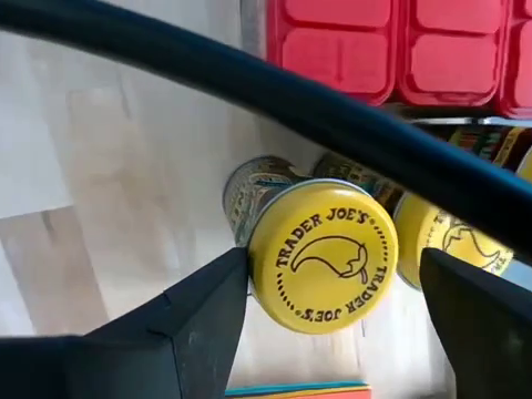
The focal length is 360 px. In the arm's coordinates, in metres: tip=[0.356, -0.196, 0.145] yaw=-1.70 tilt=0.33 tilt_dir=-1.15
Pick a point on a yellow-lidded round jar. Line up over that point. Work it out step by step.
Yellow-lidded round jar: at (320, 269)
Going straight down, the gripper lands at: (336, 262)
Offset right in the picture: about -0.005 m
Offset up in the picture: about -0.002 m
Picture right, in the arm's axes = (cos(yaw), sin(yaw)) = (cos(-1.70), sin(-1.70)) = (-0.129, -0.992)
Picture up, in the arm's axes = (-sin(yaw), cos(yaw)) = (0.992, -0.129)
Move = offset right * picture right + offset up * picture up = -0.005 * (-0.129, -0.992) + (-0.002) * (0.992, -0.129) = (-0.001, 0.005) m
Goal = tip + move = (0.356, -0.196) + (-0.001, 0.005) = (0.355, -0.191) m
Length of the move = sqrt((-0.001)^2 + 0.005^2) = 0.005 m
Lined up before moving (within 0.02 m)? 0.005 < 0.02, so yes
